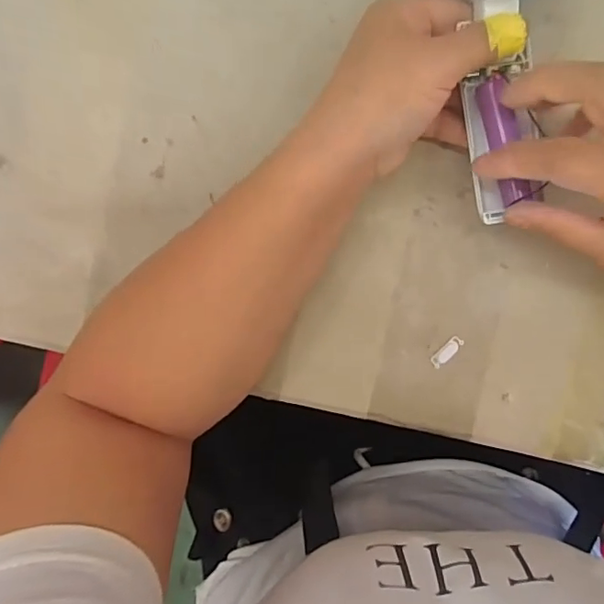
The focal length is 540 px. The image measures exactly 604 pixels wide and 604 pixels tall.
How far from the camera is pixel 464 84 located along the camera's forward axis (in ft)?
0.888

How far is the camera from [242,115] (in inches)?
12.74

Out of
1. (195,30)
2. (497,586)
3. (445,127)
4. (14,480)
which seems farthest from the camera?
(195,30)

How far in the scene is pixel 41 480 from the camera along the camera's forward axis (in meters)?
0.264

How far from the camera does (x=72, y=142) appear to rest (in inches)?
13.09

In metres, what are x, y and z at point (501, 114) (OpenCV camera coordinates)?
(0.105, -0.098, 0.262)

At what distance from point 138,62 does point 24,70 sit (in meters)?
0.062

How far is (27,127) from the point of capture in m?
0.336

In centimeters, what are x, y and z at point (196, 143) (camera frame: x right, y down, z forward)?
(-5.6, -9.2, 32.6)

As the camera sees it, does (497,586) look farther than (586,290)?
No

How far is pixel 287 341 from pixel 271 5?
0.649 ft

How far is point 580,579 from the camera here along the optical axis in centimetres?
23.5

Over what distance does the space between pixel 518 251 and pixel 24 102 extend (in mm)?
297

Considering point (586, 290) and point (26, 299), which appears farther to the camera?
point (26, 299)

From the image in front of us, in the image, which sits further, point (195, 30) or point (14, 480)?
point (195, 30)

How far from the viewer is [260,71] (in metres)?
0.320

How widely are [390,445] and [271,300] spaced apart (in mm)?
245

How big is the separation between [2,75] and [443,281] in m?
0.275

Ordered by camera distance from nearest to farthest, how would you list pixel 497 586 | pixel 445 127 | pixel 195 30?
pixel 497 586 → pixel 445 127 → pixel 195 30

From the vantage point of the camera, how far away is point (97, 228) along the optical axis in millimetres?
335

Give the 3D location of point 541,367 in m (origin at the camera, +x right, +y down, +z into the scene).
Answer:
(0.153, 0.041, 0.317)

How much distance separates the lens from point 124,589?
22.0cm

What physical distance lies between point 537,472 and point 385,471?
0.139m
